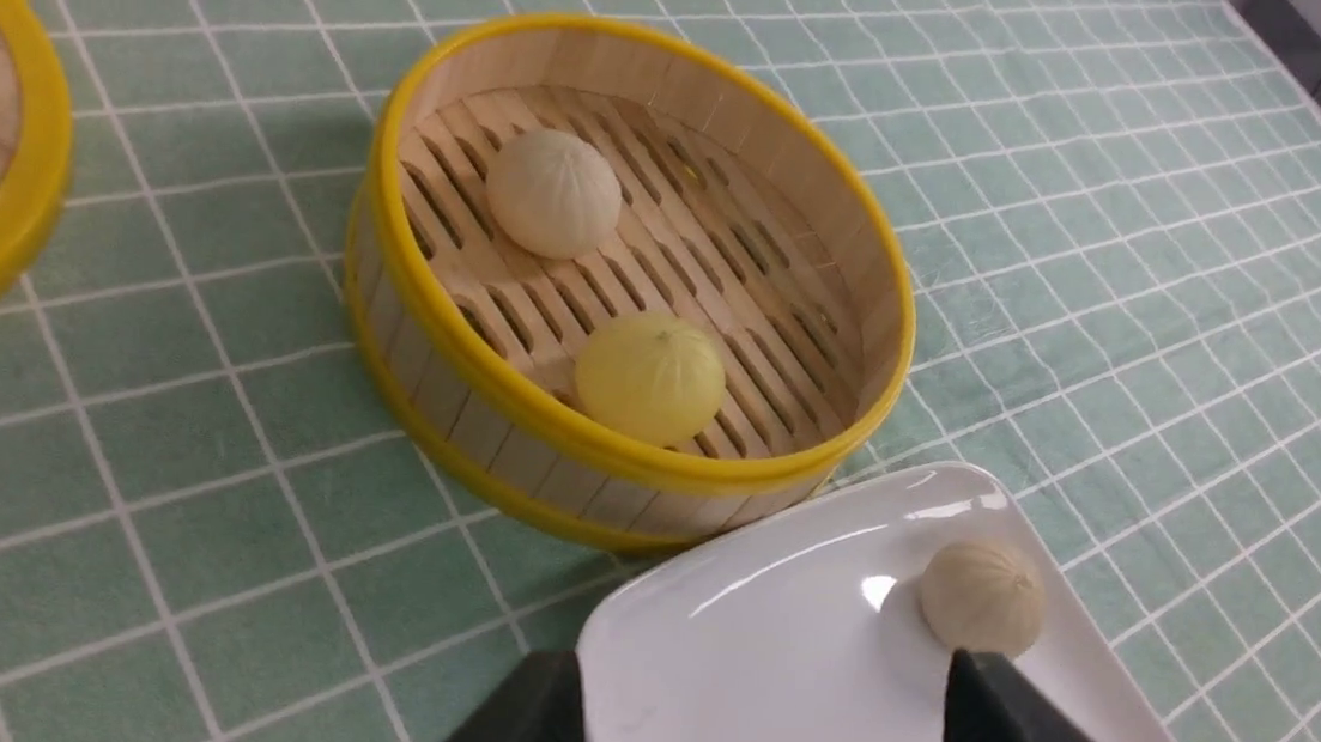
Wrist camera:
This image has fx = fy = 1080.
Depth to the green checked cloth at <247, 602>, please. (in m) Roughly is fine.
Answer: 0.34 m
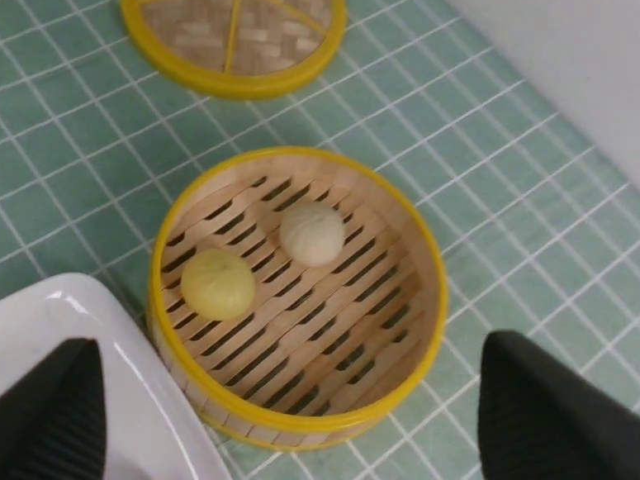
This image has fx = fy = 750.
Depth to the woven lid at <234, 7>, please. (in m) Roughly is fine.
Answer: 0.71 m
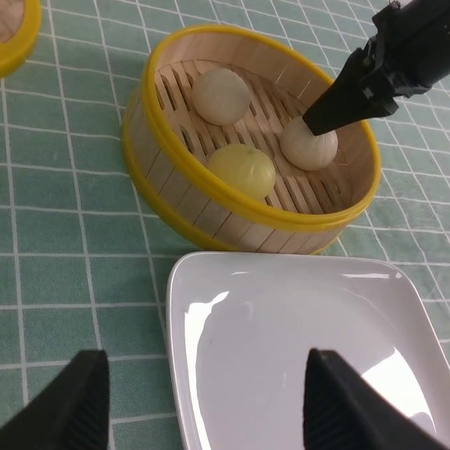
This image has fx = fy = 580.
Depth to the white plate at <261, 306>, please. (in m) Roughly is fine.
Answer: 0.45 m
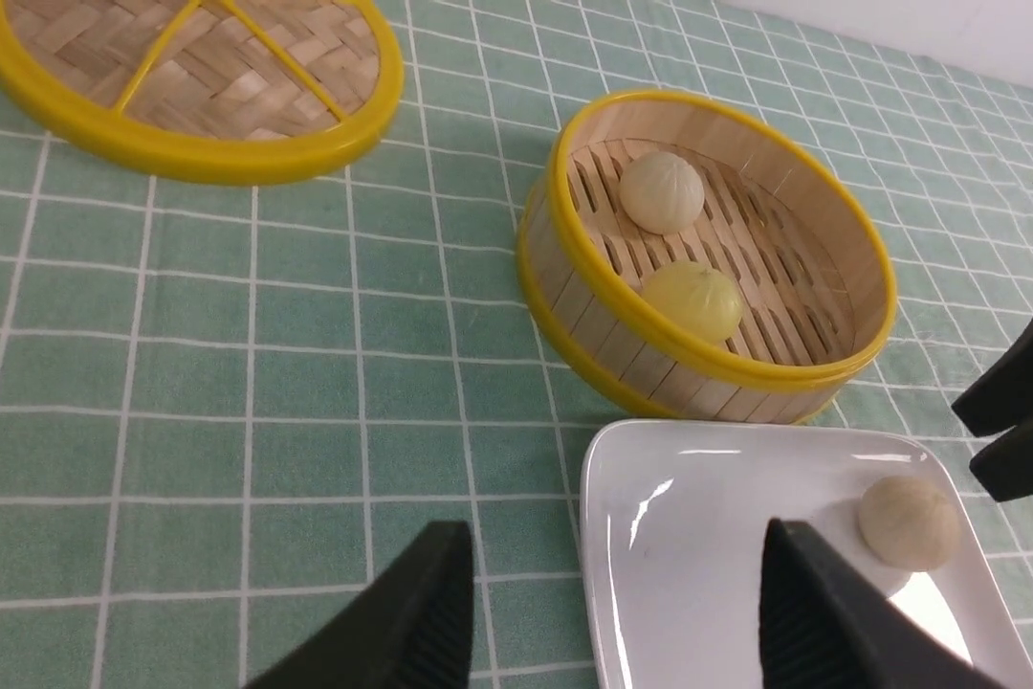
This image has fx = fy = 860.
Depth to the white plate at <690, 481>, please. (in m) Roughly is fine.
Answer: 0.45 m
